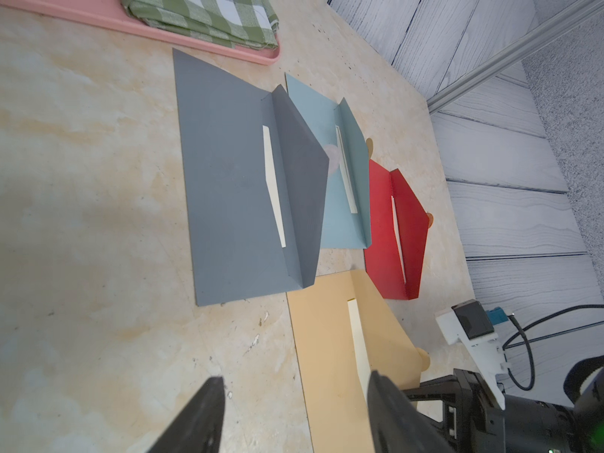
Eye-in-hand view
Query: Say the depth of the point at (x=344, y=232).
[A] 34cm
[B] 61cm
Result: A
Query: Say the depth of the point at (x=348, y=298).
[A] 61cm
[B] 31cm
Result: B
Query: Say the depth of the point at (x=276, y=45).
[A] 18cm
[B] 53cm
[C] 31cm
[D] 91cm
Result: C
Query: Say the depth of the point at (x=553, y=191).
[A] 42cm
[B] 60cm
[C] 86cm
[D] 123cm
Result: B
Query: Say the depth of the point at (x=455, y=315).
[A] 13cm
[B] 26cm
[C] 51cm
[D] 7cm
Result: B
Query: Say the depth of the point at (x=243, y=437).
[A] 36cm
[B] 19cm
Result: B
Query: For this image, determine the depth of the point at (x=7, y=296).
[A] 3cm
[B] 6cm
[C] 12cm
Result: C
